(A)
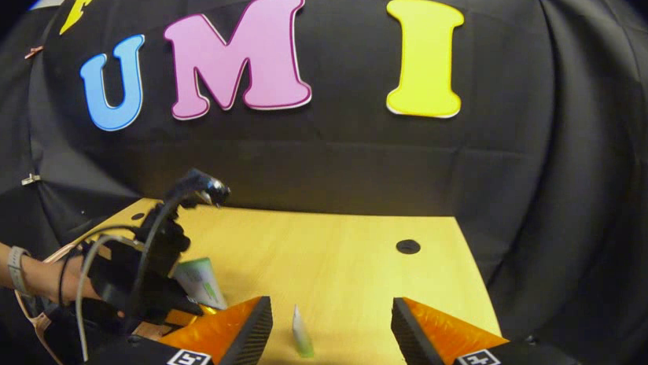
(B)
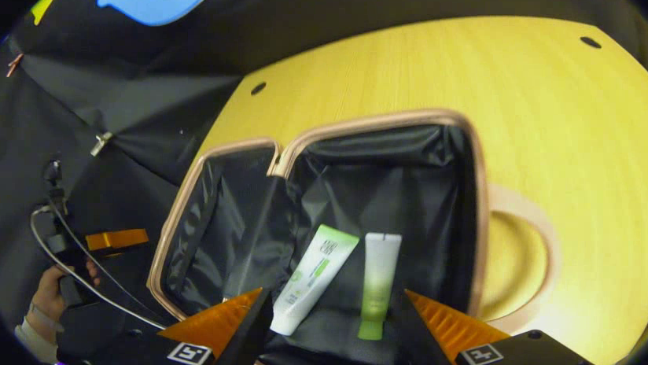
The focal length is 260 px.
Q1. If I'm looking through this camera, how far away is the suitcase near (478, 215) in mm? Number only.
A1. 170

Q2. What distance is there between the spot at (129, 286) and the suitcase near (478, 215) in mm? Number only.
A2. 1002

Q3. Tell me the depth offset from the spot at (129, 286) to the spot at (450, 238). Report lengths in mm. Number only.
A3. -394

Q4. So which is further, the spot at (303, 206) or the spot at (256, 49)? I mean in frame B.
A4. spot at (256, 49)

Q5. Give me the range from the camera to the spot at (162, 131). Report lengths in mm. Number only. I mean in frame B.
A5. 689

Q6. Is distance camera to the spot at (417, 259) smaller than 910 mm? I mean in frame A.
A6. Yes.

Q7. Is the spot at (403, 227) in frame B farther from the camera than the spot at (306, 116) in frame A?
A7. No.

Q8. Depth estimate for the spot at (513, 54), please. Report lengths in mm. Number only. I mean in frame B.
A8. 294

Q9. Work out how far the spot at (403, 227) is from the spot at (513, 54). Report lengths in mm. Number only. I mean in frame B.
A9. 409

